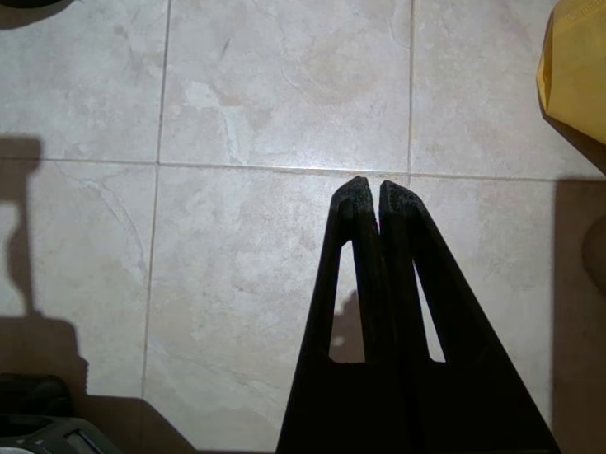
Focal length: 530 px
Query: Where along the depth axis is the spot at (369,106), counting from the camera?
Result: 63.6 cm
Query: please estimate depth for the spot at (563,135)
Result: 62.5 cm
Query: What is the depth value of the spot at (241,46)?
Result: 65.0 cm
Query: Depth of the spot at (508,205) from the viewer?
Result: 62.4 cm
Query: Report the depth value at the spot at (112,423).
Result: 63.7 cm
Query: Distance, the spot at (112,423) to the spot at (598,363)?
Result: 58.4 cm
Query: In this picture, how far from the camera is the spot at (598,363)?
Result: 61.4 cm
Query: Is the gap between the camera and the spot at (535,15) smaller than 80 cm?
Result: yes
